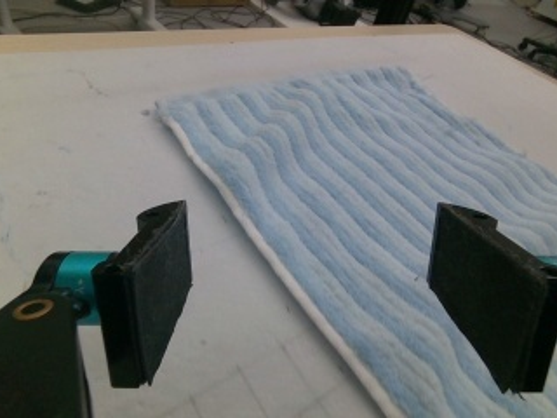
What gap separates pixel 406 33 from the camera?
50.4 centimetres

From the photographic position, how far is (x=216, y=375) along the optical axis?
0.14 metres

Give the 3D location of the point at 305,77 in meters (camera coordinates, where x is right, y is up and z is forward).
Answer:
(0.024, 0.116, 0.335)

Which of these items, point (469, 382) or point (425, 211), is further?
point (425, 211)

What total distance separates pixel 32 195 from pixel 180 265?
0.13 meters

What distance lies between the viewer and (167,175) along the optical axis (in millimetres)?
207

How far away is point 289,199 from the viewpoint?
216mm

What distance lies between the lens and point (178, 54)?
0.31 m

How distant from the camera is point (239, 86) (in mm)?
296

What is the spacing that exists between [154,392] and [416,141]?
254mm

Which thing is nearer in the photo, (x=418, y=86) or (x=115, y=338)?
(x=115, y=338)

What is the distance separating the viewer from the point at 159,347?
0.08m

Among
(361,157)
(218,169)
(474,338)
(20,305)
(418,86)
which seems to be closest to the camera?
(20,305)

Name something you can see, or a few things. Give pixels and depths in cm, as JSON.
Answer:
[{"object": "white hem", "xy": [282, 272], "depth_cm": 17.8}]

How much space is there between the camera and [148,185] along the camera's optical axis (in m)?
0.20

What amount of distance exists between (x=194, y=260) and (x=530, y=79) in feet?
1.68

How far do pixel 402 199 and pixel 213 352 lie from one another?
154 millimetres

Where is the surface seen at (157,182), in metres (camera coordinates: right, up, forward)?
(-0.065, 0.014, 0.201)
